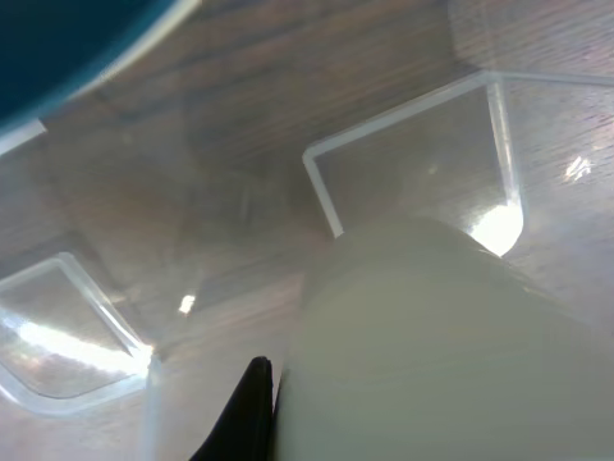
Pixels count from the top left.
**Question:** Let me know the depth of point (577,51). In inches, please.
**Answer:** 5.7

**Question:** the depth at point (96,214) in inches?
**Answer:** 6.1

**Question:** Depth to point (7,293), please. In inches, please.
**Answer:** 6.6

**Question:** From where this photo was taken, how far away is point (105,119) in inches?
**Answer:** 5.5

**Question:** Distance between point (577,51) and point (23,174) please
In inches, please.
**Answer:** 7.8

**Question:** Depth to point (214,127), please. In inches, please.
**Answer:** 5.7

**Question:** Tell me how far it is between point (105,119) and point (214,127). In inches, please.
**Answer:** 1.5

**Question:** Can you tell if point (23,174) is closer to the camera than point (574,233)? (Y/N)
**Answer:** Y.

